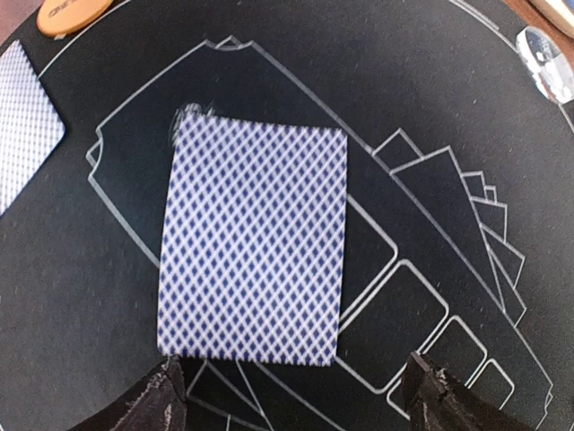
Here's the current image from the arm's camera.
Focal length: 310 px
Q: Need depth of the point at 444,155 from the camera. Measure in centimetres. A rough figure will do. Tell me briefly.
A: The point at 444,155 sits 12 centimetres from the camera.
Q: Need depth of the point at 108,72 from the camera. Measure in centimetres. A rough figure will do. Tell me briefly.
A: The point at 108,72 sits 10 centimetres from the camera.
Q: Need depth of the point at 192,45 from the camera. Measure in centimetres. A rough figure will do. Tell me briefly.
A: The point at 192,45 sits 11 centimetres from the camera.
